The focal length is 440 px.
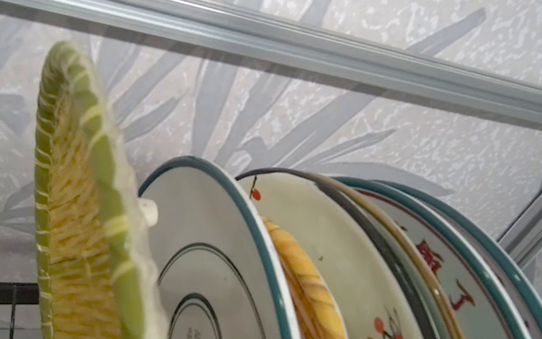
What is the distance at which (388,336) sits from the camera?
0.162 m

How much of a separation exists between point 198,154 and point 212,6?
0.157 m

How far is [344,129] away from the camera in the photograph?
0.521 m

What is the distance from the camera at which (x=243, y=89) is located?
1.447 ft

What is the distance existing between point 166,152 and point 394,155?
28.2 cm

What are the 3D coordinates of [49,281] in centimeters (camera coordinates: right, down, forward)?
(-10.6, 5.0, 18.9)

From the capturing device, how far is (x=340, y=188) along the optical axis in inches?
7.49

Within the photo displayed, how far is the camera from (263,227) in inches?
5.32

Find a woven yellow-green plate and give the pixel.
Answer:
[86, 334]

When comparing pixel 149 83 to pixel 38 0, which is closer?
pixel 38 0

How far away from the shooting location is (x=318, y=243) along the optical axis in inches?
7.45

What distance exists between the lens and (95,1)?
309 mm

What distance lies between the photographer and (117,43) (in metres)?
0.364

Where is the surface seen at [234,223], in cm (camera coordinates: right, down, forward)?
(-1.4, 1.8, 15.2)

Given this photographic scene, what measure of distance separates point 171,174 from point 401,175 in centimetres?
44.9

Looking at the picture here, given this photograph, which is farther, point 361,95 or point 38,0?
point 361,95

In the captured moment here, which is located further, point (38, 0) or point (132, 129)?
point (132, 129)

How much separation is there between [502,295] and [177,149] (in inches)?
13.16
